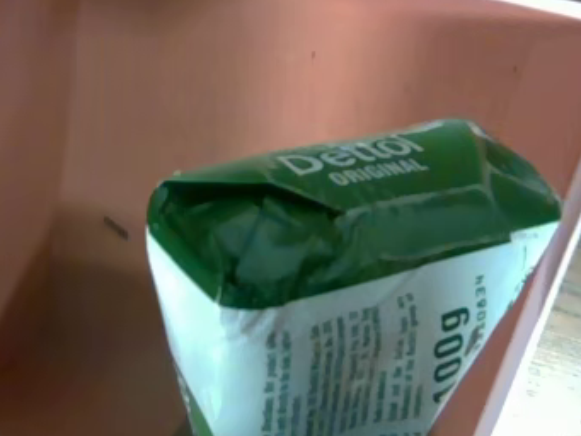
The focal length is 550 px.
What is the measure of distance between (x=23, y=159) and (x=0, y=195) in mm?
18

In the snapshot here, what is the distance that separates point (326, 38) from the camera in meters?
0.233

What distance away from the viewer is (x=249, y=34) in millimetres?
235

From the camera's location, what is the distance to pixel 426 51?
0.232 metres

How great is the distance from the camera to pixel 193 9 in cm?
23.5

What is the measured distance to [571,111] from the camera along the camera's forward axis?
17.6 cm

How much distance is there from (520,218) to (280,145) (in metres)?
0.186

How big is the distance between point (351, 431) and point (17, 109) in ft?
0.619

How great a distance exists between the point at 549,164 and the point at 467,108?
0.061 metres

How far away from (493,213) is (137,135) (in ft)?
0.692

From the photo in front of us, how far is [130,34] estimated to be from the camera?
0.239 m

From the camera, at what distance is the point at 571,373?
0.263 metres

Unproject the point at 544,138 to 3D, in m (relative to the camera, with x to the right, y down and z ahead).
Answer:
(0.086, -0.027, 0.192)

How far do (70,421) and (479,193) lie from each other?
0.719 feet

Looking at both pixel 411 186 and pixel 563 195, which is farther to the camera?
pixel 563 195

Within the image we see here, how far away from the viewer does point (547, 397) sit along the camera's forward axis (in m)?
0.267

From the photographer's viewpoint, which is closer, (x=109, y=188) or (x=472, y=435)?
(x=472, y=435)

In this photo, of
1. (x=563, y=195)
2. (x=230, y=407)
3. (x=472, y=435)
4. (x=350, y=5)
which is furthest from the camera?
(x=350, y=5)

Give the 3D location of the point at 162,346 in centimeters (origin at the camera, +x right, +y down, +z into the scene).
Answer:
(-6.5, 6.5, 27.7)

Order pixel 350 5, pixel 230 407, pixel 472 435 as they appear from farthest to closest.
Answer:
pixel 350 5 → pixel 472 435 → pixel 230 407

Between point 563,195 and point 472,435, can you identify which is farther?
point 472,435

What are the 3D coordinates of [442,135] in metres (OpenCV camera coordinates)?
(0.020, -0.011, 0.073)

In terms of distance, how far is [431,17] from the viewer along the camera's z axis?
8.98 inches
